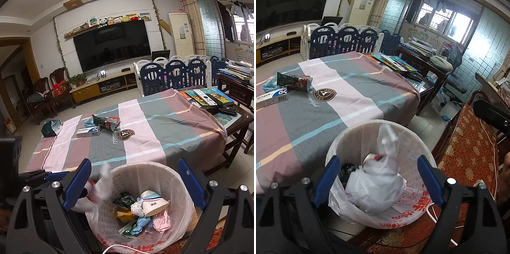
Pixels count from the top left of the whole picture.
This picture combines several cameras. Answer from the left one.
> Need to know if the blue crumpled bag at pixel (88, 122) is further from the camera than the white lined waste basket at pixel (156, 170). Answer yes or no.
yes
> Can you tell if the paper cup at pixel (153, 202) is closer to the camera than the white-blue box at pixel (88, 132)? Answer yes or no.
yes
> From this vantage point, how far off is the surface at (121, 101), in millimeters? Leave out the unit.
2102
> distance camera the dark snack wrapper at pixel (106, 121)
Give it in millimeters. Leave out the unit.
537
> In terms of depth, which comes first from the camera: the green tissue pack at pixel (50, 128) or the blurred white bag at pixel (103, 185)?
blurred white bag
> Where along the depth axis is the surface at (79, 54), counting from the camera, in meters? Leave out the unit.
2.286
